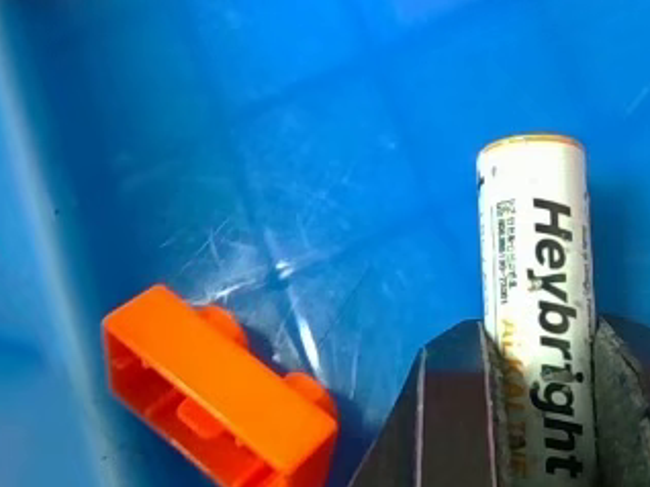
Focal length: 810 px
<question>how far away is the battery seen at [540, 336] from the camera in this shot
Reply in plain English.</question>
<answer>The battery seen at [540, 336] sits about 9.1 cm away.</answer>
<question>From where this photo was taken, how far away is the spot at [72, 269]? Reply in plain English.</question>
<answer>The spot at [72, 269] sits about 12.3 cm away.</answer>
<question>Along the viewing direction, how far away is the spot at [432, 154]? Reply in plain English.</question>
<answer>Estimated at 11.8 cm.</answer>
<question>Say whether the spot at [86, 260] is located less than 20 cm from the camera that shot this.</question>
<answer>Yep</answer>
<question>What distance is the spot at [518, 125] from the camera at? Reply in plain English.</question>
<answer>It's roughly 11.6 cm from the lens.</answer>
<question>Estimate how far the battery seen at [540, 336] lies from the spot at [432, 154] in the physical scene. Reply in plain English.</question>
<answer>approx 3.7 cm</answer>
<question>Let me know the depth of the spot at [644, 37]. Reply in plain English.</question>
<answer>Its depth is about 11.5 cm.</answer>
